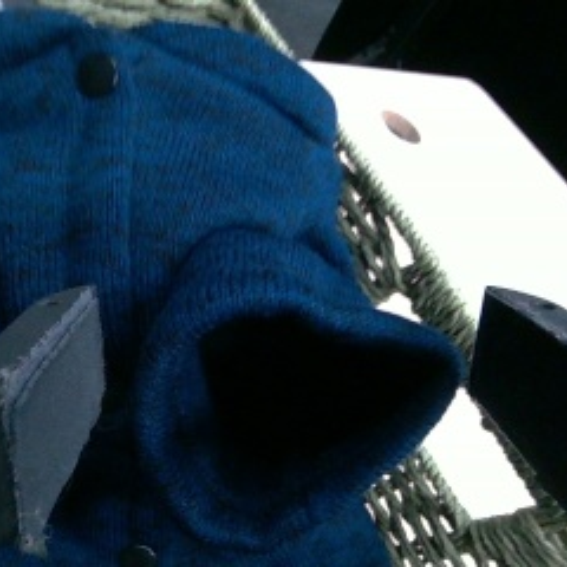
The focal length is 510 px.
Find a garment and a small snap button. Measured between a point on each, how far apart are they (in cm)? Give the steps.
Garment: at (116, 159), depth ≈ 13.0 cm
Small snap button: at (98, 67), depth ≈ 13.6 cm
Difference across the image ≈ 2.7 cm
Depth difference = 13.6 − 13.0 = 0.6 cm
Distance = √(difference across the image² + depth difference²) = √(2.7² + 0.6²) = 2.8 cm
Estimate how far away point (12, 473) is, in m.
0.064
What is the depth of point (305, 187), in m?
0.151
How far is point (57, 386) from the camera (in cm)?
7.6
